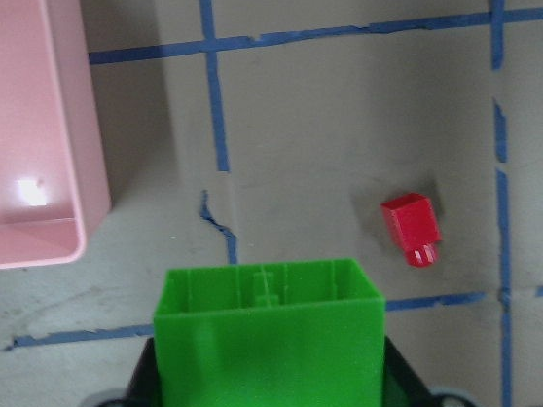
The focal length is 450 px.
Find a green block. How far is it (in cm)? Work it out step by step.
Position in the image: (265, 344)
Opposite edges: (156, 343), (383, 343)
Size in the image = 383 - 156 = 227 px
Actual size ≈ 6.1 cm
Depth = focal length × actual size / size in the image = 450 × 6.1 / 227 = 12.1 cm
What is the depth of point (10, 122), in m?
0.376
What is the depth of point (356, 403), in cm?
12.4
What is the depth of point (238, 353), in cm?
11.9
